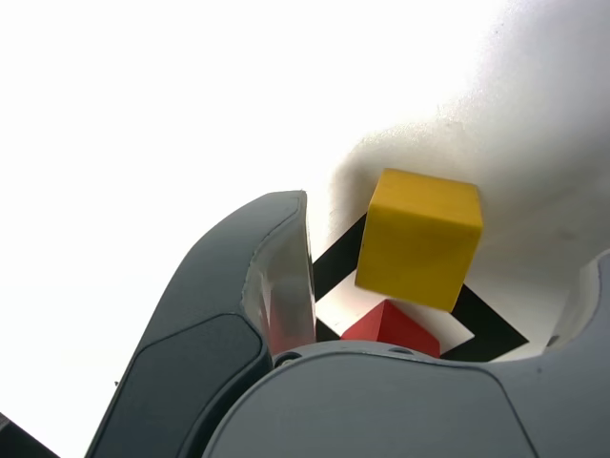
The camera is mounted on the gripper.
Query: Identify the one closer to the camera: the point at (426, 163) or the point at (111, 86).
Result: point at (426, 163)
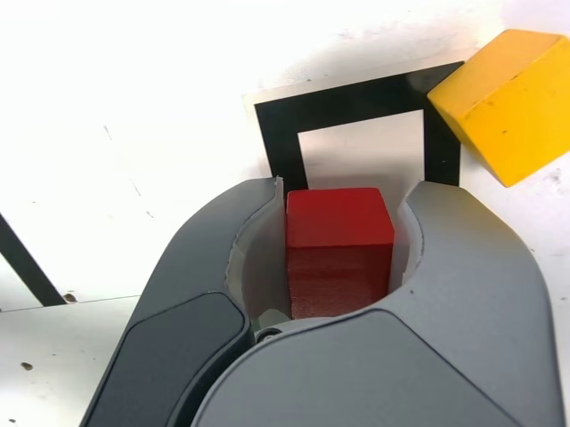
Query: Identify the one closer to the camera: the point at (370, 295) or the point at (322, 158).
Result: point at (370, 295)
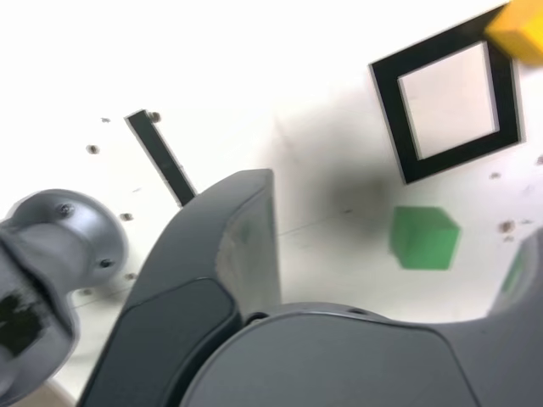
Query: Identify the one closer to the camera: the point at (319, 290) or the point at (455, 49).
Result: point at (455, 49)
